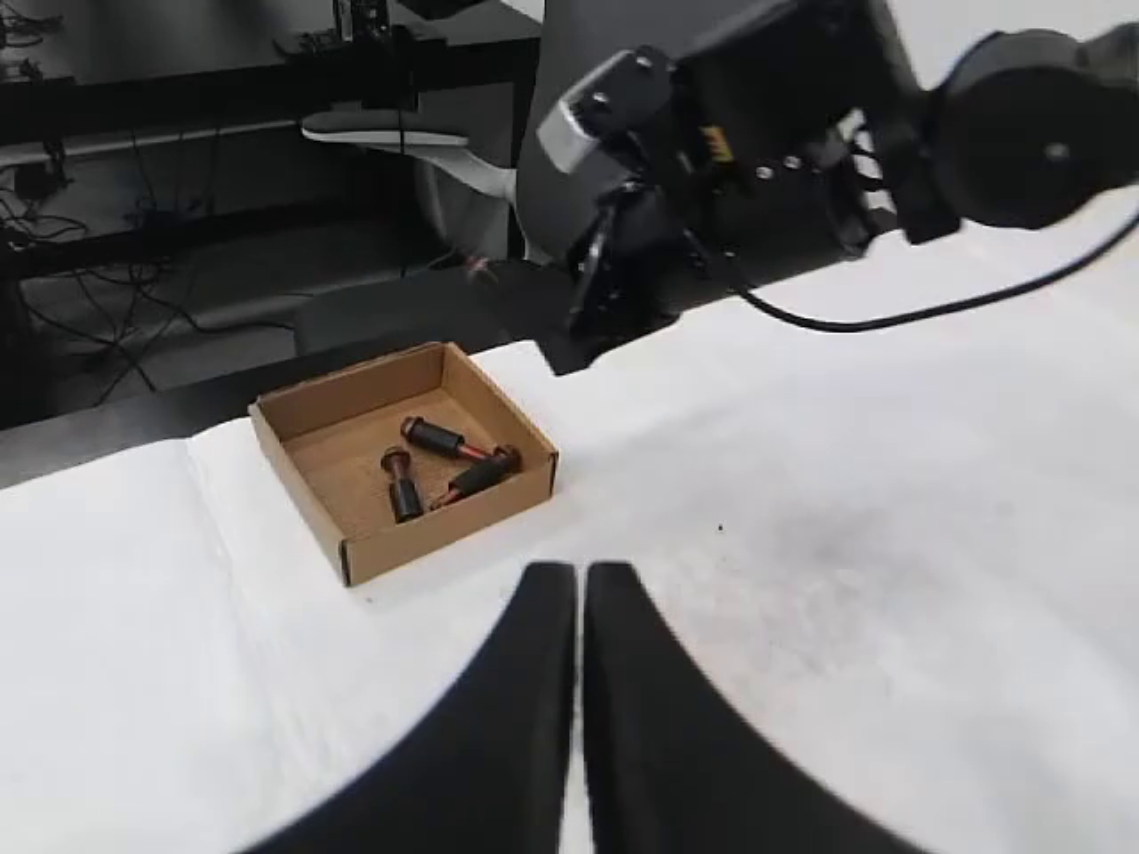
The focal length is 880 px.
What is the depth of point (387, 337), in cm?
74.8
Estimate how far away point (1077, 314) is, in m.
0.840
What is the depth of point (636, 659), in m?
0.089
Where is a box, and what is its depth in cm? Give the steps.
Location: (445, 527)
Edges: (294, 498), (511, 400)
Apparent size = sqrt((511 - 294)^2 + (498 - 400)^2) = 238 px
Actual size: about 15.9 cm
Distance = focal length * actual size / apparent size = 880 * 15.9 / 238 = 58.8 cm
